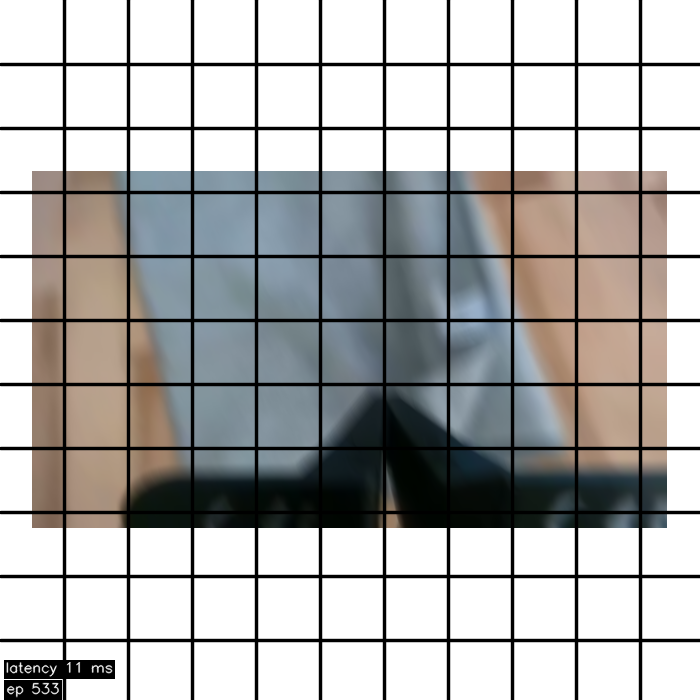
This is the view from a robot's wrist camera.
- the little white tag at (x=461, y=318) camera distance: 17.1 cm
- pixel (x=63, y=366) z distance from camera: 19.0 cm
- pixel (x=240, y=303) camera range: 18.7 cm
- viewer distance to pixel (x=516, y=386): 16.1 cm
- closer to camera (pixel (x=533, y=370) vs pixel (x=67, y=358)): pixel (x=533, y=370)
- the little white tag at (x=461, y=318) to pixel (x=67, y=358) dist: 23.1 cm
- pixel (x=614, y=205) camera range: 17.7 cm
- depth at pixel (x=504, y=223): 18.2 cm
